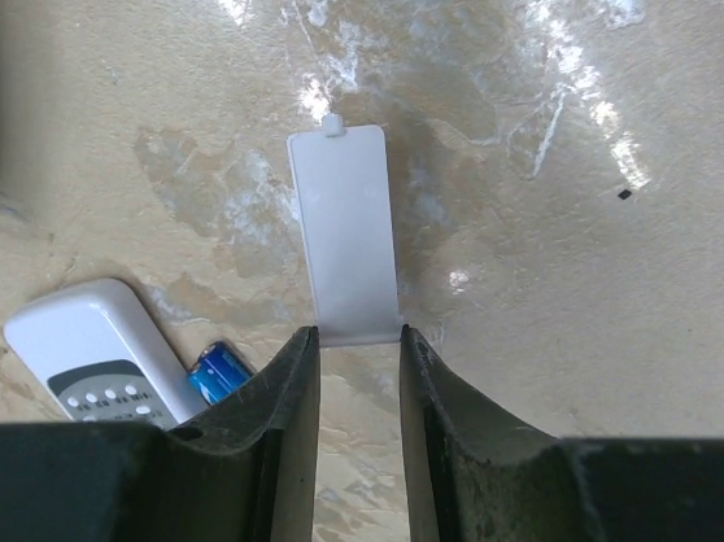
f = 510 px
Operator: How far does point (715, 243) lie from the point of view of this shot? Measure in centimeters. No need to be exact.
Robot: Somewhere near 14 centimeters.
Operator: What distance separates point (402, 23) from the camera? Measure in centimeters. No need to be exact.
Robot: 13 centimeters from the camera.
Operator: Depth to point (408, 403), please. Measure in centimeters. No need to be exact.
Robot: Point (408, 403) sits about 11 centimeters away.
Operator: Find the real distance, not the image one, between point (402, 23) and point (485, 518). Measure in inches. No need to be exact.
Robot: roughly 5 inches
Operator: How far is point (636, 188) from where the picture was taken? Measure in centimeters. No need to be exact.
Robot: Looks like 14 centimeters.
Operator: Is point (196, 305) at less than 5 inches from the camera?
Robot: nope
